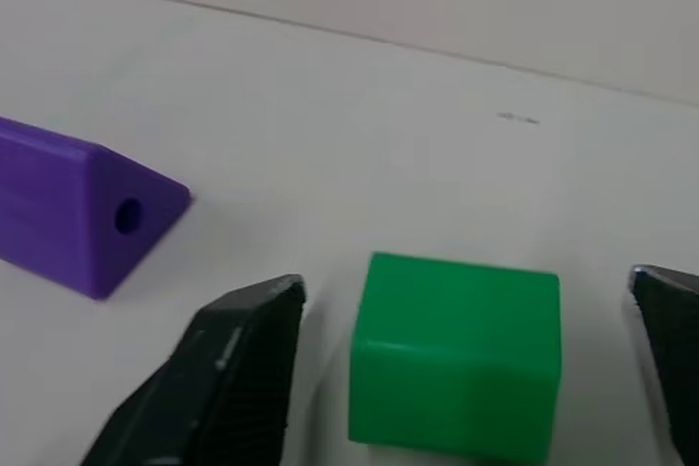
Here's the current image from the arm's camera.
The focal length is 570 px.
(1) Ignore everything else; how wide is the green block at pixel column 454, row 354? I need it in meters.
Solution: about 0.030 m
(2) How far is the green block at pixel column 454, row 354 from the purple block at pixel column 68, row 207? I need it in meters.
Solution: about 0.082 m
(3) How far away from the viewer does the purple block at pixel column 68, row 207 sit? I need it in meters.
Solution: about 0.110 m
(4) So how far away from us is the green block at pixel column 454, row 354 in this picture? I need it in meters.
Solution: about 0.081 m
